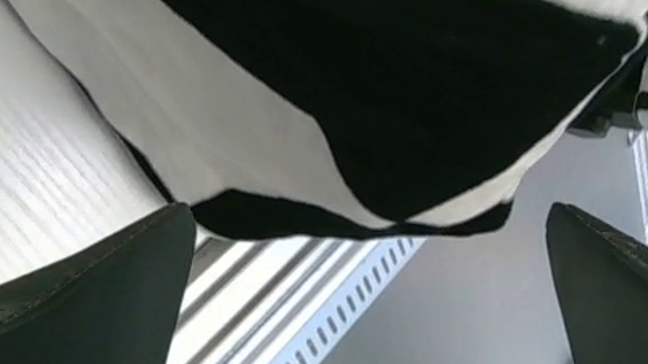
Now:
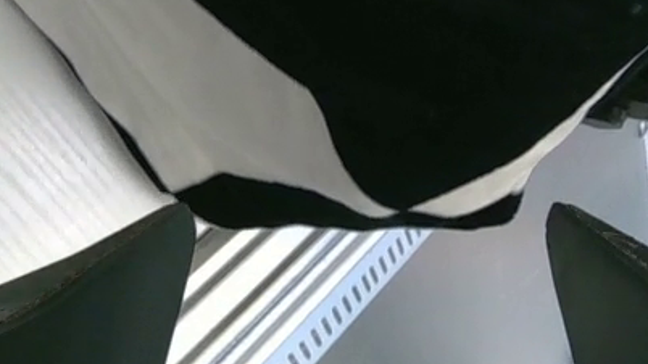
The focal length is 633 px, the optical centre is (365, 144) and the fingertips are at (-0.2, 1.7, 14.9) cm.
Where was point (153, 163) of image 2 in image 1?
[165, 180]
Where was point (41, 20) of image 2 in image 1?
[58, 51]
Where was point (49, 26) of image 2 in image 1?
[66, 57]
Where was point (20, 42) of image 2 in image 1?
[35, 70]
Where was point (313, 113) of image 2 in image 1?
[316, 136]
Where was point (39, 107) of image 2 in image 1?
[40, 124]
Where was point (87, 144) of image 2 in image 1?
[90, 161]
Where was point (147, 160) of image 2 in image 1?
[159, 177]
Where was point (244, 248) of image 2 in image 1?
[242, 258]
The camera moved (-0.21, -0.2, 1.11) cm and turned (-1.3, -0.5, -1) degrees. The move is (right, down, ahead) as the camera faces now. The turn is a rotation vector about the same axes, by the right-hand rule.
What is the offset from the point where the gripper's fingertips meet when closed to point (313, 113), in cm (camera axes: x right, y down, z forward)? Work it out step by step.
Match in image 1: (316, 136)
Lens distortion: small
Corrected for the turn = (316, 136) rotated by (1.3, 0.5, 1) degrees = (322, 121)
Disparity in x = 322 - 313 = 9 px, too small to triangulate
Estimated depth: about 17.8 cm
Right of the camera = (x - centre x) * depth / focal length = (313 - 365) * 17.8 / 633 = -1.5 cm
Down from the camera = (y - centre y) * depth / focal length = (113 - 144) * 17.8 / 633 = -0.9 cm
From the fingertips = (right, down, depth) - fingertips = (-1.5, -0.9, 17.8) - (-0.2, 1.7, 14.9) = (-1.3, -2.6, 2.9) cm
Between the fingers? no
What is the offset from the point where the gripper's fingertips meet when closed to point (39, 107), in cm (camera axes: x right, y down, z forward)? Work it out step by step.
Match in image 1: (40, 124)
Lens distortion: small
Corrected for the turn = (40, 124) rotated by (1.3, 0.5, 1) degrees = (47, 104)
Disparity in x = 47 - 39 = 8 px, too small to triangulate
Estimated depth: about 29.0 cm
Right of the camera = (x - centre x) * depth / focal length = (39 - 365) * 29.0 / 633 = -14.9 cm
Down from the camera = (y - centre y) * depth / focal length = (107 - 144) * 29.0 / 633 = -1.7 cm
From the fingertips = (right, down, depth) - fingertips = (-14.9, -1.7, 29.0) - (-0.2, 1.7, 14.9) = (-14.7, -3.4, 14.1) cm
Between the fingers? no
